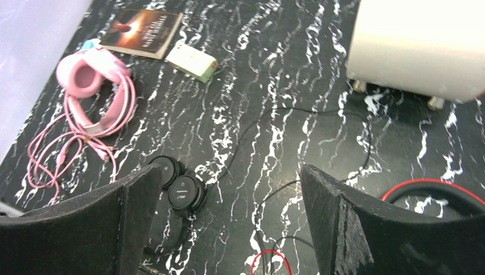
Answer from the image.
- A shout from the camera bounces off each object. Which of the white cylinder @ (416, 54) or the black headphones sends its echo back quicker?
- The white cylinder
- If the black headphones were pushed directly away from the white cylinder @ (416, 54), would it move to the right or left in the image?
- Left
- If the photo were cut vertically halfway between the black headphones and the white cylinder @ (416, 54), would the black headphones be on the left or right piece?
- Left
- Moving at the same steady speed straight from the camera, which could the gripper reach last, the black headphones or the white cylinder @ (416, 54)?
- The black headphones
